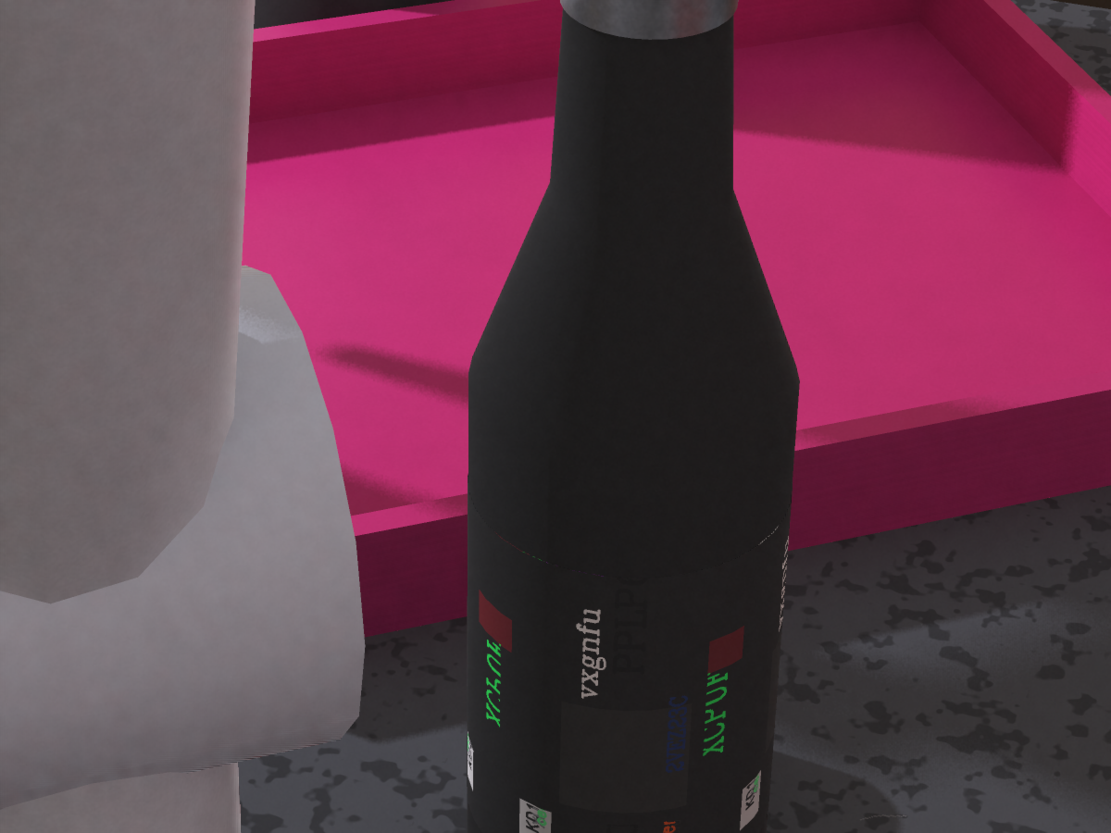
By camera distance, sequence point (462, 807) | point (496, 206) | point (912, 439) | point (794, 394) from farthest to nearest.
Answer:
1. point (496, 206)
2. point (912, 439)
3. point (462, 807)
4. point (794, 394)

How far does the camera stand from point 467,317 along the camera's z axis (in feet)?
2.753

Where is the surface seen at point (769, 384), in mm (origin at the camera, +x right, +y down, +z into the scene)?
(38, -6, 556)

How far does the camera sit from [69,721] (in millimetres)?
440

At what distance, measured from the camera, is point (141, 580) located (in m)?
0.435

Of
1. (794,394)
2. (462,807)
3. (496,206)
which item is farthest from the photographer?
(496,206)

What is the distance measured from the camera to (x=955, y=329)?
839 millimetres

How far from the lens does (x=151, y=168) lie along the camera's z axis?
37.7 centimetres

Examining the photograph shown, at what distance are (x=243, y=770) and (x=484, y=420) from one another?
16.0 centimetres

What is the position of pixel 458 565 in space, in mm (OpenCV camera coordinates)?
(-22, 34, 728)

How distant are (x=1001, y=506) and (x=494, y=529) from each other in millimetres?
239

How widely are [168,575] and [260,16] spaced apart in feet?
1.746

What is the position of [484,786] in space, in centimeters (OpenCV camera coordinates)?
(-1.4, 7.1, 60.7)

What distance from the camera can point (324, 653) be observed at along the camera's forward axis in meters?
0.449

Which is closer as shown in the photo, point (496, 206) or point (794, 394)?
point (794, 394)

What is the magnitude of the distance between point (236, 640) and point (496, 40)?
516mm

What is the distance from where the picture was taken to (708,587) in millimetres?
565

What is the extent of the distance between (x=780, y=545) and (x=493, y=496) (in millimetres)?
54

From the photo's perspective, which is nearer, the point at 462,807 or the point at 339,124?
the point at 462,807

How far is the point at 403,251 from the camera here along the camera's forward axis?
2.844 feet

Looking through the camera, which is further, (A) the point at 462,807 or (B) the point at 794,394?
(A) the point at 462,807

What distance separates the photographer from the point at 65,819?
0.461m

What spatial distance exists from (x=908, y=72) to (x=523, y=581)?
427 mm
